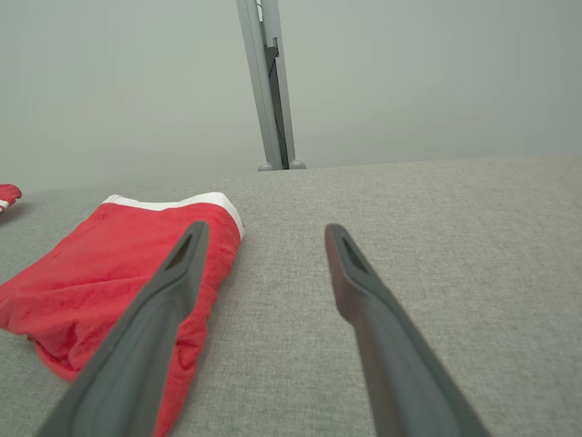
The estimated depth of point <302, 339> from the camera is 7 inches.
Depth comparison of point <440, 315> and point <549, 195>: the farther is point <549, 195>.
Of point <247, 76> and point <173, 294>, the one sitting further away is point <247, 76>.
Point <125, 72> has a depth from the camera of 24 inches.
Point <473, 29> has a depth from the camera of 21 inches.
